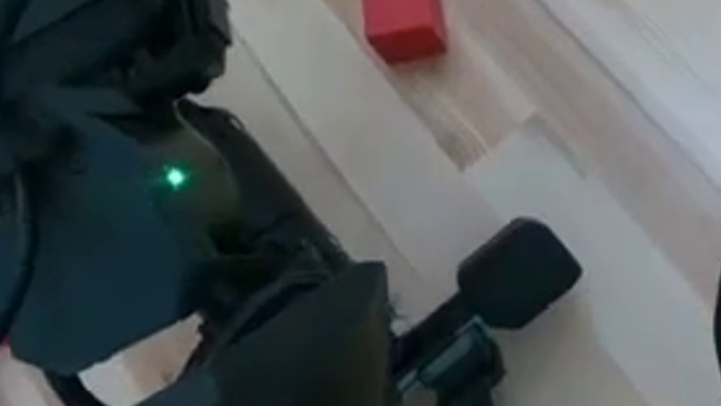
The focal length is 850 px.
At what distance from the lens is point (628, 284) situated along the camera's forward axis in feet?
1.121

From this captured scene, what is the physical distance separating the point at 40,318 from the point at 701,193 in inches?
9.78

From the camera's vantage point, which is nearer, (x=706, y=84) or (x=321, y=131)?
(x=706, y=84)

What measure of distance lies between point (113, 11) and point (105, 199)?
0.080 metres

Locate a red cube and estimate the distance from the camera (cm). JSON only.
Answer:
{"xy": [404, 14], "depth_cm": 37.2}

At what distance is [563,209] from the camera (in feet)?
1.175

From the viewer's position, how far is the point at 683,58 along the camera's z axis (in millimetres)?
353

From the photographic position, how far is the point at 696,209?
0.338 m

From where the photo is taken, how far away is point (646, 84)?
1.169 ft

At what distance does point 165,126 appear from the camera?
0.875 ft

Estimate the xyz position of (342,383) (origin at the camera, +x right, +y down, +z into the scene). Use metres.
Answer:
(-0.001, 0.018, 0.085)

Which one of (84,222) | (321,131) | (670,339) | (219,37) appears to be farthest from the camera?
(321,131)

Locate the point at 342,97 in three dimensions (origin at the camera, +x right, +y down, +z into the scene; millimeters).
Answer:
(-8, -50, 407)

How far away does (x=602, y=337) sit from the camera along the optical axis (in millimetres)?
341

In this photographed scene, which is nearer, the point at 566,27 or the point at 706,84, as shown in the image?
the point at 706,84

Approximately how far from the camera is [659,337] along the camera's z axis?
333mm

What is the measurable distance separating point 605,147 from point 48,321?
227 mm

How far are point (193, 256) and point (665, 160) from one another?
208 mm
